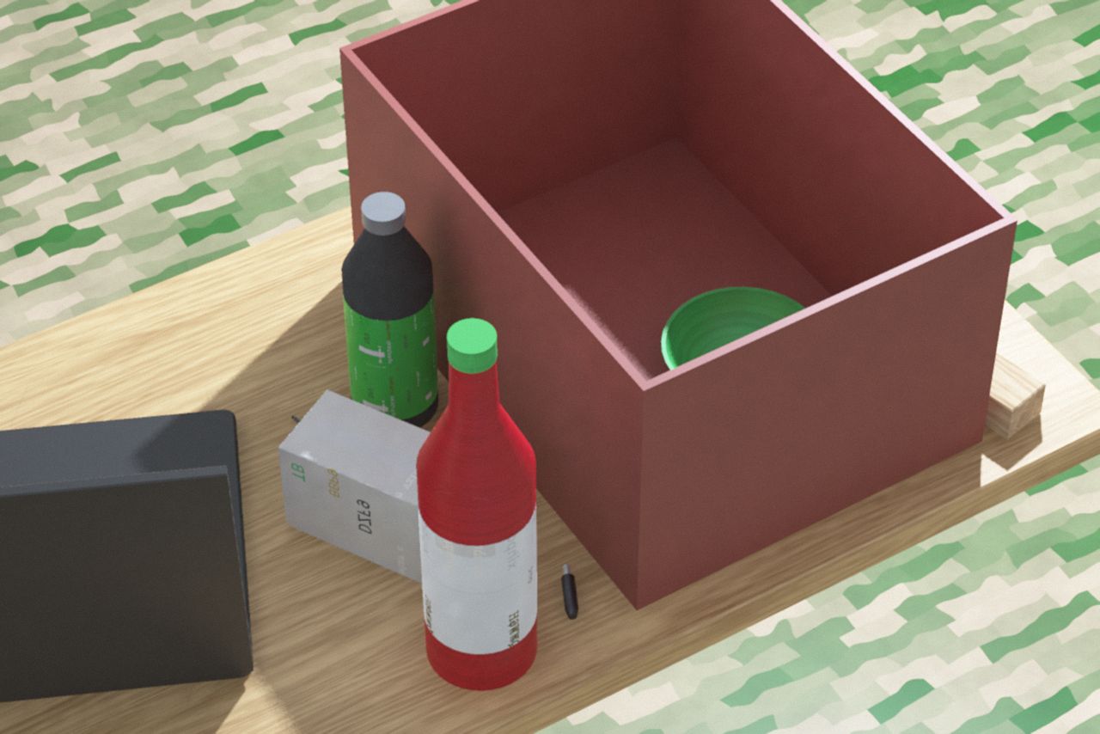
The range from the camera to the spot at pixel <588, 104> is 7.2 feet.
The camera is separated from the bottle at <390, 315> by 6.4 feet.
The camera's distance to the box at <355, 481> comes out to 6.3 feet.
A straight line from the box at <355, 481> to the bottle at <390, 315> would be 0.4 feet long.
